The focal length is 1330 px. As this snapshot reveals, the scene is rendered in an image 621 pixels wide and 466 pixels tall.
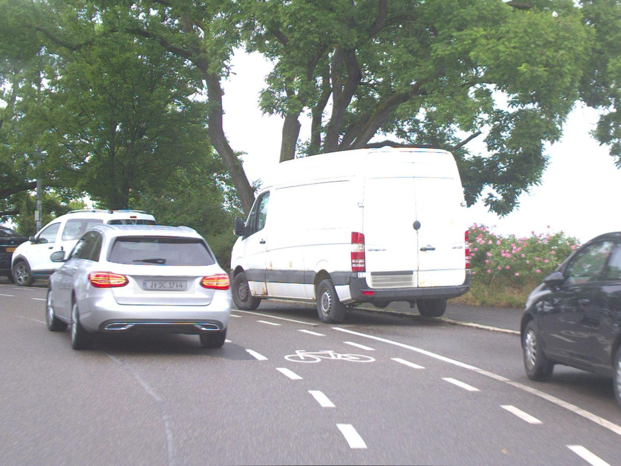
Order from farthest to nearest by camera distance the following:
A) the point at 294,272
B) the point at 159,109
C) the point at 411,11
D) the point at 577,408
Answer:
the point at 159,109
the point at 411,11
the point at 294,272
the point at 577,408

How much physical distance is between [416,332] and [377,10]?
11075mm

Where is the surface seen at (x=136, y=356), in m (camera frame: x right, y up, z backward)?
(-1.88, -1.33, -14.39)

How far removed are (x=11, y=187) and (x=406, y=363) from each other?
37207 millimetres

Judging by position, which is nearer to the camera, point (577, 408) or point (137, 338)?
point (577, 408)

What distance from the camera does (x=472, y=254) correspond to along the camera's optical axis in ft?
65.0

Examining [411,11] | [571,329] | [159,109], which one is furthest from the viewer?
[159,109]

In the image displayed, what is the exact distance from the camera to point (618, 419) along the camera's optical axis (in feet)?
33.6

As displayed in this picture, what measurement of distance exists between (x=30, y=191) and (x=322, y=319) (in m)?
29.0

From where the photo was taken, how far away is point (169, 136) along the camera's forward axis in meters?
38.3

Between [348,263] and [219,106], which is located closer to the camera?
[348,263]

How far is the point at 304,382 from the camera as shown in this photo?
12221mm

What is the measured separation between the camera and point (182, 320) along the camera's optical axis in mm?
14346

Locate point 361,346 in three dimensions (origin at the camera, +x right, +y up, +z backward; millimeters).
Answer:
(618, -1368, -16084)

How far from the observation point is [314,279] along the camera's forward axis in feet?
69.1

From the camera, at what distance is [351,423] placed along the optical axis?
9852 mm

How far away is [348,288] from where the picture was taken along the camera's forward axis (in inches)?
779

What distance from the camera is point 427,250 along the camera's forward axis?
63.9 feet

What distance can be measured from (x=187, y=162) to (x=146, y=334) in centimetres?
2622

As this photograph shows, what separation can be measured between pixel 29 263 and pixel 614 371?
2313 cm

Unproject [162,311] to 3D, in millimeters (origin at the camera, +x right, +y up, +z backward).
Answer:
(-1588, -840, -14322)

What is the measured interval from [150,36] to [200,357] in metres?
23.3

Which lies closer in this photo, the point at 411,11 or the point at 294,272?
the point at 294,272
